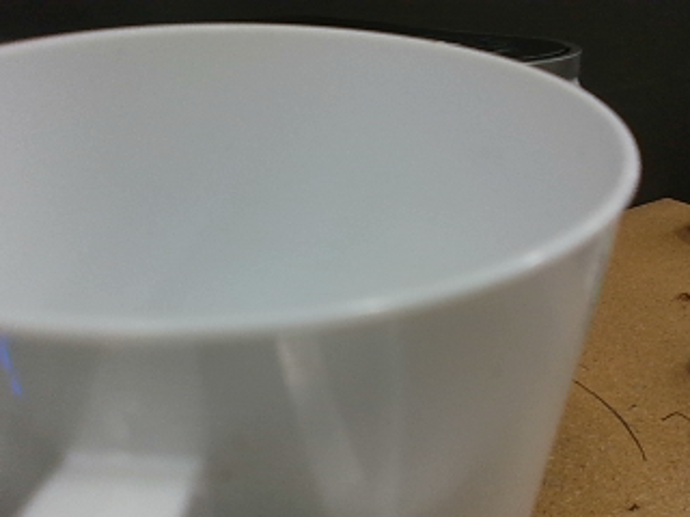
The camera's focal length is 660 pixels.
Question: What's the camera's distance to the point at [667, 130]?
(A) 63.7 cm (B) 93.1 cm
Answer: (B) 93.1 cm

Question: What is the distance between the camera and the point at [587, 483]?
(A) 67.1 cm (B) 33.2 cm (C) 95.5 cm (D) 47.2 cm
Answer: (D) 47.2 cm

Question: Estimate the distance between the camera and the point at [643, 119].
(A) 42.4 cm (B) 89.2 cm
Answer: (B) 89.2 cm

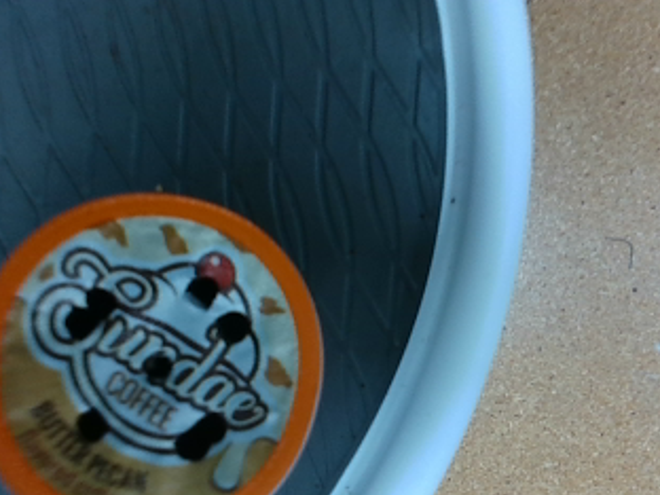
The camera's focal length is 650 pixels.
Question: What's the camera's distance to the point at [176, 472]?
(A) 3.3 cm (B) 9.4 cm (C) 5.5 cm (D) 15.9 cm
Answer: (B) 9.4 cm

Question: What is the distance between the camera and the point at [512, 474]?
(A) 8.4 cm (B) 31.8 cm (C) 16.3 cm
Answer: (B) 31.8 cm

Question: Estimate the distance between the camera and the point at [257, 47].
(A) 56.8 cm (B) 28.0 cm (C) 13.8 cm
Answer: (C) 13.8 cm

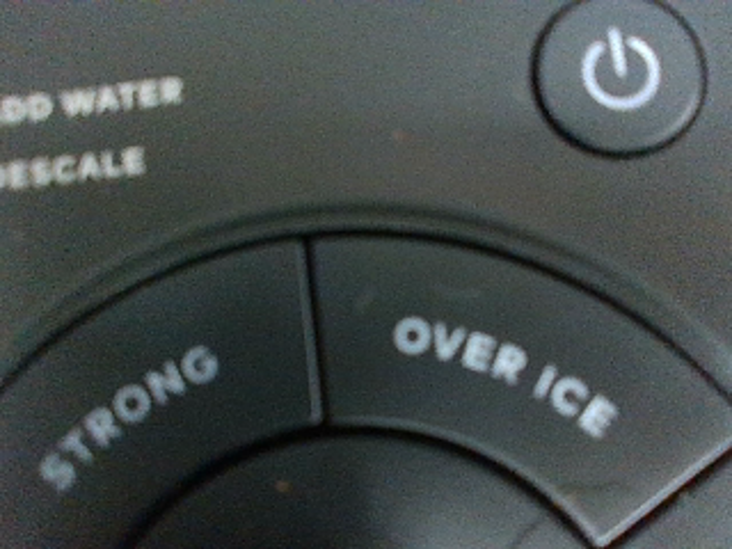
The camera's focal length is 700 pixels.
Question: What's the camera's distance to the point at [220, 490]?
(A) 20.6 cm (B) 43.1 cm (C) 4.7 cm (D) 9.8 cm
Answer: (C) 4.7 cm

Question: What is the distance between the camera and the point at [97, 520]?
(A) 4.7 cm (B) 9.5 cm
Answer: (A) 4.7 cm

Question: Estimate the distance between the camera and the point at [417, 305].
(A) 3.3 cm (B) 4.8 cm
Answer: (B) 4.8 cm

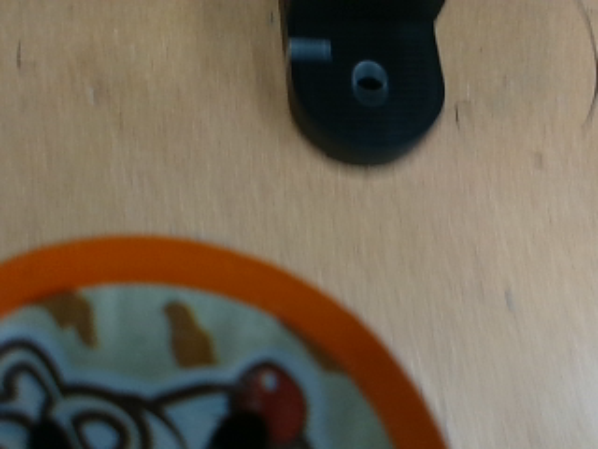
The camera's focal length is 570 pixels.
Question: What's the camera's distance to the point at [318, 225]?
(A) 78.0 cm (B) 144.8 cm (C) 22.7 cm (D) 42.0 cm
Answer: (D) 42.0 cm

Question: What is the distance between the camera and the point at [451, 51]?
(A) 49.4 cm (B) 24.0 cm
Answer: (A) 49.4 cm

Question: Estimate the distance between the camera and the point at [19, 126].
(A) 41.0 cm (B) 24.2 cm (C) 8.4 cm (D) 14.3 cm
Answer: (A) 41.0 cm

